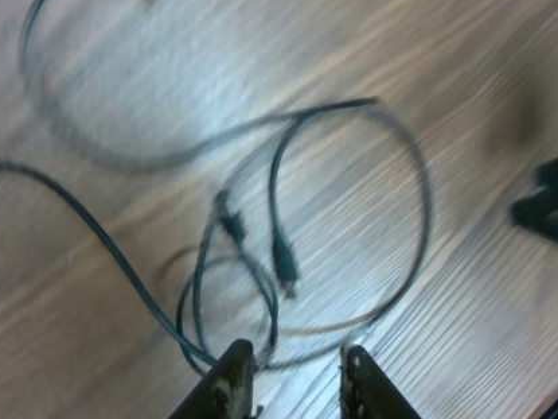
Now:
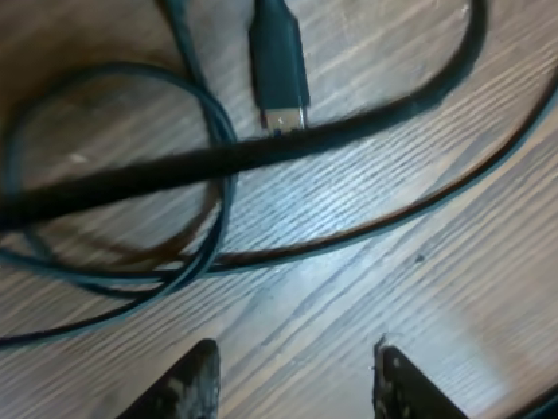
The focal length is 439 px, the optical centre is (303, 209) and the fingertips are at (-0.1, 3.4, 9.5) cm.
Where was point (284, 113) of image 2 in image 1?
[292, 281]
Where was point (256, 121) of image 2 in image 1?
[279, 285]
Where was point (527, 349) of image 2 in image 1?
out of view
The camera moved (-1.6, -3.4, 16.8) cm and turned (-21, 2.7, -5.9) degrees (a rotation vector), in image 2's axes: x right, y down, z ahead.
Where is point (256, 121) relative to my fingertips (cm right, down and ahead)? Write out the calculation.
Same point in image 1: (279, 285)
Lens distortion: small
With the camera's turn undone = (279, 285) rotated by (21, -2.7, 5.9) degrees = (258, 118)
Disparity in y = 118 - 121 = -3 px, too small to triangulate
Depth by eye ≈ 13.9 cm
Right of the camera = (x - centre x) · depth / focal length = (256 - 303) · 13.9 / 439 = -1.5 cm
Down from the camera = (y - centre y) · depth / focal length = (121 - 209) · 13.9 / 439 = -2.8 cm
Offset = (right, down, depth) - fingertips = (-1.5, -2.8, 13.9) - (-0.1, 3.4, 9.5) = (-1.4, -6.2, 4.4) cm
Would closing now pinch that exact spot? no
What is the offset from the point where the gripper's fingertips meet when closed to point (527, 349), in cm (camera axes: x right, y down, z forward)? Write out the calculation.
Same point in image 1: out of view, so can't triangulate
Depth by eye ≈ 25.1 cm
Right of the camera = (x - centre x) · depth / focal length = (527 - 303) · 25.1 / 439 = 12.8 cm
Down from the camera = (y - centre y) · depth / focal length = (349 - 209) · 25.1 / 439 = 8.0 cm
Offset = (right, down, depth) - fingertips = (12.8, 8.0, 25.1) - (-0.1, 3.4, 9.5) = (12.9, 4.6, 15.6) cm
Would closing now pinch that exact spot? no
